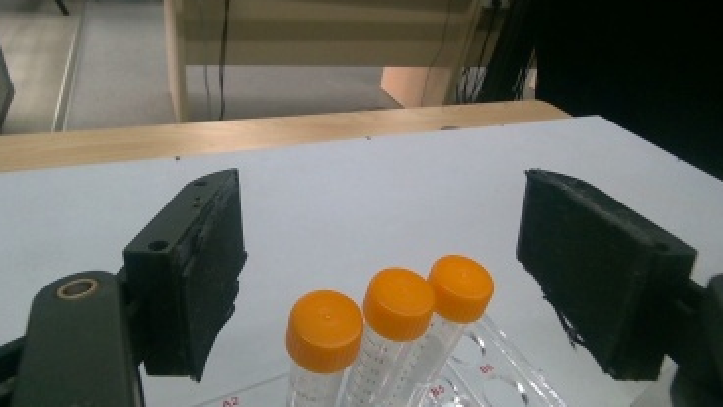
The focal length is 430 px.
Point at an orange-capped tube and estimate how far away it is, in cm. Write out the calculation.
Position in the image: (324, 330)
Endpoints: (293, 359), (354, 359)
Size in the image = 354 - 293 = 61 px
Real size ≈ 1.7 cm
Distance from the camera = focal length · real size / size in the image = 430 · 1.7 / 61 = 12.0 cm
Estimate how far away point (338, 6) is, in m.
1.550
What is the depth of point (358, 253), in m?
0.319
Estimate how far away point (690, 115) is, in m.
1.043
